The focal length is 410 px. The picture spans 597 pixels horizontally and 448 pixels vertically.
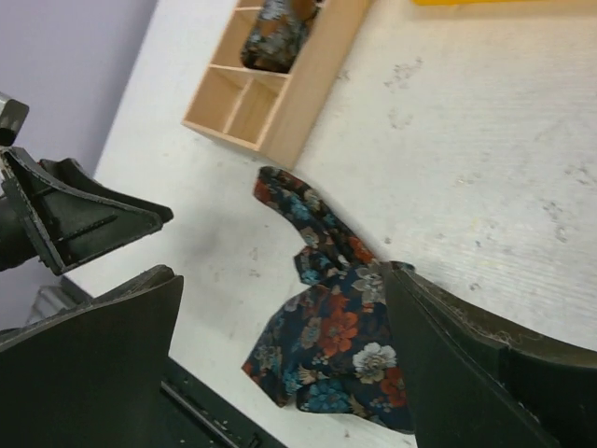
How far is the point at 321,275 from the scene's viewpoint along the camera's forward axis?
13.71 inches

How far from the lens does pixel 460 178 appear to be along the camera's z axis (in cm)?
31.6

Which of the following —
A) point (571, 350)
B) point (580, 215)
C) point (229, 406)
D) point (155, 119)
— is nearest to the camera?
point (571, 350)

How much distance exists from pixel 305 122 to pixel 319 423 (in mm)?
283

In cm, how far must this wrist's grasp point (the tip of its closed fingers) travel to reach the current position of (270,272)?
26.7

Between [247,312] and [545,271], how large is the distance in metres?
0.27

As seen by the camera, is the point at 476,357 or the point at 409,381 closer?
the point at 476,357

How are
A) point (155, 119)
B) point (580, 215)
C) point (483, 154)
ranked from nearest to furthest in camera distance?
1. point (580, 215)
2. point (483, 154)
3. point (155, 119)

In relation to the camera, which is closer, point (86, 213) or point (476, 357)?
point (476, 357)

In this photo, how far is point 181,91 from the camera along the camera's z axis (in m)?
0.62

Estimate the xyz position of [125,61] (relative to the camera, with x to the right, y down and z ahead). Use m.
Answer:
(-0.341, -0.321, 0.785)

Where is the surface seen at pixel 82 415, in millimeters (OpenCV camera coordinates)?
(-43, 39, 80)

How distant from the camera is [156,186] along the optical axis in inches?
23.46

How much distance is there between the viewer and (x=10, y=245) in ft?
1.07

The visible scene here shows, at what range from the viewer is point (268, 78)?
0.42m

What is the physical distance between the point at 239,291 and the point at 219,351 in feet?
0.22

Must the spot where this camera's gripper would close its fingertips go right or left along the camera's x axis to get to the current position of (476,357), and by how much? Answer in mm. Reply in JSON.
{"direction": "right", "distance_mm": 42}

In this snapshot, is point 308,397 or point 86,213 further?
point 86,213

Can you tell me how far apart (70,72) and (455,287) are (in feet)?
2.45

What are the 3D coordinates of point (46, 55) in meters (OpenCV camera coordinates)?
(-0.439, -0.293, 0.686)

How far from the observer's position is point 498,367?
7.2cm

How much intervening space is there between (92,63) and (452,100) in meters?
0.68

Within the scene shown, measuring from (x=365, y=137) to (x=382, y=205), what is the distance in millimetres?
73

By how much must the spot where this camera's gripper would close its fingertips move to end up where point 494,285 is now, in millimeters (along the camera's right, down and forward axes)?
(142, 24, 132)

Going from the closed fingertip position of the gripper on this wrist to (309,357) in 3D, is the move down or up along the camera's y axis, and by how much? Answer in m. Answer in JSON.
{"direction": "down", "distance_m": 0.075}

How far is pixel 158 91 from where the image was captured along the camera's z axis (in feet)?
2.21

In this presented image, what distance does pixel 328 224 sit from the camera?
366mm
